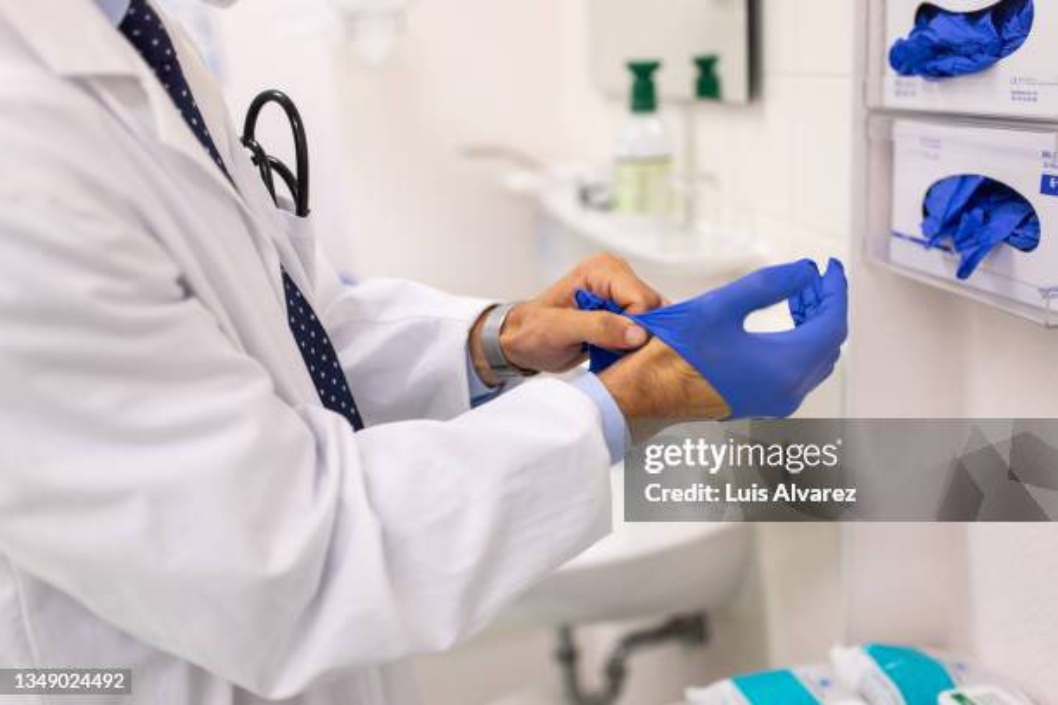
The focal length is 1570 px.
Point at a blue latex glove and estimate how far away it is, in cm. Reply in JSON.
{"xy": [754, 353], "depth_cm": 116.1}
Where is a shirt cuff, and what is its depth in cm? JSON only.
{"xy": [607, 415], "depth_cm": 117.9}
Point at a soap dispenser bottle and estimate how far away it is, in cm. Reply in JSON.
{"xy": [643, 151], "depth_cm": 187.7}
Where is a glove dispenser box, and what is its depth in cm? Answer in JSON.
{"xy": [991, 163], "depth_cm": 121.2}
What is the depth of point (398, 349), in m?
1.418
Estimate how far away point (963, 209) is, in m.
1.248
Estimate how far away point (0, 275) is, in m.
0.990
